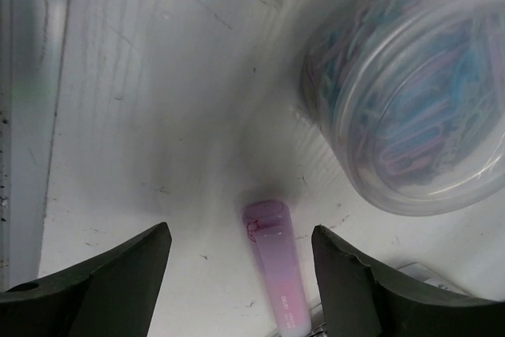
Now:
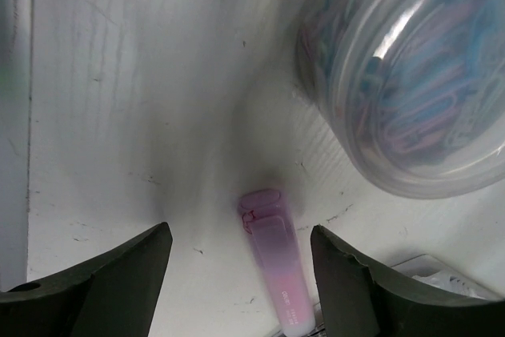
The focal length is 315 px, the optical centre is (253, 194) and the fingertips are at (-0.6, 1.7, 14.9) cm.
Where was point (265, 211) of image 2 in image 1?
[268, 221]
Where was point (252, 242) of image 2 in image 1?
[255, 249]
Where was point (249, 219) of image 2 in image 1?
[253, 228]
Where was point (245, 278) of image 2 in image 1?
[246, 283]
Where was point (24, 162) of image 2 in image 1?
[44, 171]
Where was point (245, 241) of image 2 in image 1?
[248, 248]
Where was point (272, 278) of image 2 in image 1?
[272, 283]
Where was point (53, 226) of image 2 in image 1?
[67, 231]
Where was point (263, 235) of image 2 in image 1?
[266, 243]
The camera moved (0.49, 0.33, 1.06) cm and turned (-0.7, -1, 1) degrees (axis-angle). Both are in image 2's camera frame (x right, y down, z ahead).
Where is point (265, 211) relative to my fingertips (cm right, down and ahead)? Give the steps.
In image 1: (268, 221)
Lens distortion: small
Corrected for the turn = (268, 221) rotated by (0.7, 1, -1) degrees = (274, 217)
Shift in x = 274 - 265 = 9 px, too small to triangulate
Estimated depth ≈ 14.6 cm
Right of the camera = (x - centre x) * depth / focal length = (265 - 253) * 14.6 / 315 = 0.6 cm
Down from the camera = (y - centre y) * depth / focal length = (211 - 194) * 14.6 / 315 = 0.8 cm
Offset = (right, down, depth) - fingertips = (0.6, 0.8, 14.6) - (-0.6, 1.7, 14.9) = (1.2, -0.9, -0.3) cm
Between the fingers? yes
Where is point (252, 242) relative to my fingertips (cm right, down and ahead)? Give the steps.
In image 1: (255, 249)
Lens distortion: small
Corrected for the turn = (255, 249) rotated by (0.7, 1, -1) degrees = (261, 245)
Shift in x = 261 - 252 = 9 px, too small to triangulate
Estimated depth ≈ 15.4 cm
Right of the camera = (x - centre x) * depth / focal length = (252 - 253) * 15.4 / 315 = 0.0 cm
Down from the camera = (y - centre y) * depth / focal length = (242 - 194) * 15.4 / 315 = 2.3 cm
Offset = (right, down, depth) - fingertips = (0.0, 2.3, 15.4) - (-0.6, 1.7, 14.9) = (0.6, 0.6, 0.5) cm
Between the fingers? yes
